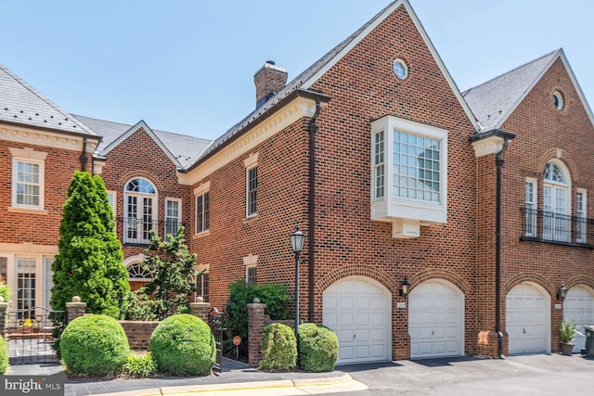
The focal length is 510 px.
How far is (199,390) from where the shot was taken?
979 centimetres

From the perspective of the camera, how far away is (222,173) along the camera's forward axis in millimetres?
19125

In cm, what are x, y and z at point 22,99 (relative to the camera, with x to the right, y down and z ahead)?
(-931, -334, 1744)

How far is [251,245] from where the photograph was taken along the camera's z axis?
16.3 m

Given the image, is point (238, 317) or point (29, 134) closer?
point (238, 317)

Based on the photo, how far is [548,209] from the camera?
1802 centimetres

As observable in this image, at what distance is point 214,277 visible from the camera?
19.2 m

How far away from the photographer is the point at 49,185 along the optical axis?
1692 centimetres

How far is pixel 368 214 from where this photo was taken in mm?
14211

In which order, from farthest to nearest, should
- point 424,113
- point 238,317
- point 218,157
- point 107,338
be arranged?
point 218,157
point 424,113
point 238,317
point 107,338

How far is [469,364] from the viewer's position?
14.2m

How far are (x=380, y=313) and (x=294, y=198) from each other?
408 cm

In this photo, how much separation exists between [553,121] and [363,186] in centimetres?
864

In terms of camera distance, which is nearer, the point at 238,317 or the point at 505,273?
the point at 238,317

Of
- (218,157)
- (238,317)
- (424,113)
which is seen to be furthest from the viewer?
(218,157)

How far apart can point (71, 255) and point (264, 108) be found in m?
8.58

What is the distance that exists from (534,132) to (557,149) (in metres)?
1.36

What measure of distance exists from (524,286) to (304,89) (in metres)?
10.0

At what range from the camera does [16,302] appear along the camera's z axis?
637 inches

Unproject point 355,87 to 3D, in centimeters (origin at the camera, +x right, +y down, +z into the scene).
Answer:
(166, -311, 1445)

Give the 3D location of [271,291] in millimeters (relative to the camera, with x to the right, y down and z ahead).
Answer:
(-655, 2406, 13180)

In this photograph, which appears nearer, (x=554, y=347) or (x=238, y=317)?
(x=238, y=317)

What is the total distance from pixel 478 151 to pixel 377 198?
183 inches
